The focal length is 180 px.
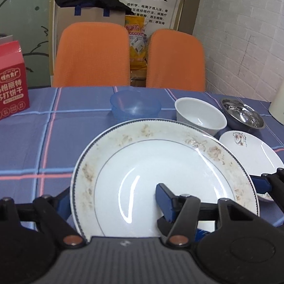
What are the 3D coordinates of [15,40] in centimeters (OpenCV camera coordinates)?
(-93.0, -77.8, 93.8)

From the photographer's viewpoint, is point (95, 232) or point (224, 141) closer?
point (95, 232)

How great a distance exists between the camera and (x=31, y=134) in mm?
280

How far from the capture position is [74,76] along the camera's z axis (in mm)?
780

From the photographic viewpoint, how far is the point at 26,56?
1.06m

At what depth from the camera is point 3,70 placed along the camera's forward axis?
24.6cm

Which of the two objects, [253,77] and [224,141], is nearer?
[224,141]

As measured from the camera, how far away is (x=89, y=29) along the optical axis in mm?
703

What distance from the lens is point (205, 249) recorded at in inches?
2.13

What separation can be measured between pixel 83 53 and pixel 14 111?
1.826 ft

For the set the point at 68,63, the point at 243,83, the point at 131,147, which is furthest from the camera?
the point at 243,83

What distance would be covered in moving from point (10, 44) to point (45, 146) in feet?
0.76

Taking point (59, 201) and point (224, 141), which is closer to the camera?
point (59, 201)

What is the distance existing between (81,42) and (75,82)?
0.20m

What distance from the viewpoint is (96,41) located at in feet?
2.40

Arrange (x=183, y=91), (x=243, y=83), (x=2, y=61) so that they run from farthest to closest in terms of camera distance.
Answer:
(x=243, y=83) → (x=183, y=91) → (x=2, y=61)

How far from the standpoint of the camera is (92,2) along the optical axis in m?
0.79

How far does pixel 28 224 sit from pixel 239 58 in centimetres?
112.8

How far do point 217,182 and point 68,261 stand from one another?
164 millimetres

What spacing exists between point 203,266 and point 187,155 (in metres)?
0.15

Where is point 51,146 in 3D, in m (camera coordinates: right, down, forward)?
(-0.147, 0.007, 0.270)

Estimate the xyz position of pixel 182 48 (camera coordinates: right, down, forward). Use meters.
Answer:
(0.231, -0.513, 0.890)

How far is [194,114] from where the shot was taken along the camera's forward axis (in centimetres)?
39.5
